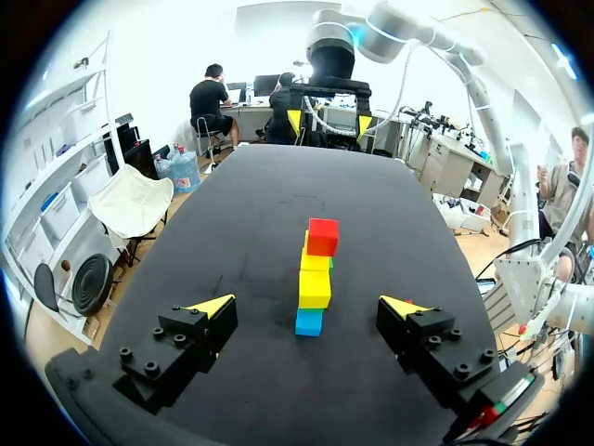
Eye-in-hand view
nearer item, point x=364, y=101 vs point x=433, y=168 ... point x=364, y=101
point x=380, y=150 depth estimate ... 8.5 feet
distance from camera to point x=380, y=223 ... 1.3 feet
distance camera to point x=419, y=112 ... 5.5 feet
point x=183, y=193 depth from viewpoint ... 5.8 feet
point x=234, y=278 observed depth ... 0.9 feet
